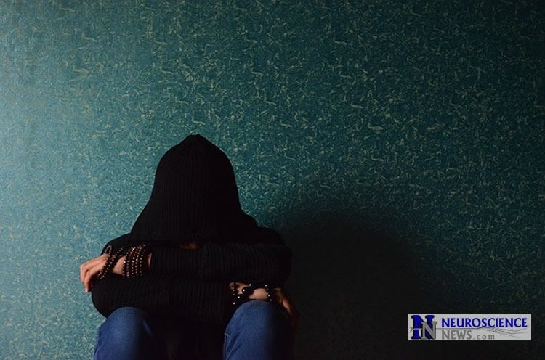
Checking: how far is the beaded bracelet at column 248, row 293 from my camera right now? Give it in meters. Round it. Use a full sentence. In this image, the depth of the beaded bracelet at column 248, row 293 is roughly 1.7 m.
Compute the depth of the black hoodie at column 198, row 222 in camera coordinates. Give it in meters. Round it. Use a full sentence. Looking through the camera, the black hoodie at column 198, row 222 is about 1.8 m away.
